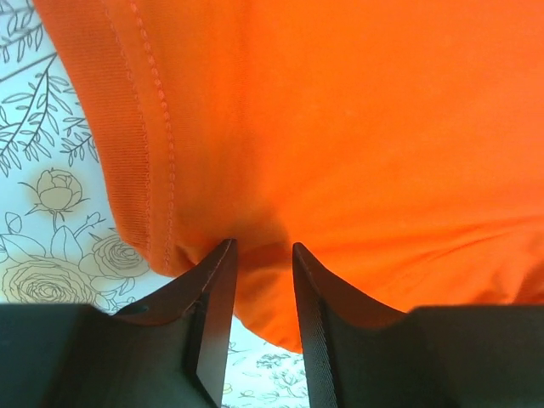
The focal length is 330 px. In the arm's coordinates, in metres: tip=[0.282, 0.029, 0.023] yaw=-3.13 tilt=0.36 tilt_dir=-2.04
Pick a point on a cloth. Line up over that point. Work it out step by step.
Cloth: at (367, 131)
Where the gripper would land: (261, 242)
Gap right in the image ≈ 0.043 m
Gap up in the image ≈ 0.051 m
Image right, in the arm's axes = (cos(yaw), sin(yaw)) = (cos(-3.13), sin(-3.13)) = (-1.000, -0.012)
Image up, in the arm's axes = (-sin(yaw), cos(yaw)) = (0.012, -1.000)
Move = gap right · image right + gap up · image up = 0.043 · (-1.000, -0.012) + 0.051 · (0.012, -1.000) = (-0.042, -0.052) m
Goal = tip + move = (0.282, 0.029) + (-0.042, -0.052) = (0.240, -0.023) m
Length of the move = √((-0.042)² + (-0.052)²) = 0.067 m
Lined up to begin with (within 0.02 m)? 0.067 ≥ 0.02, so no
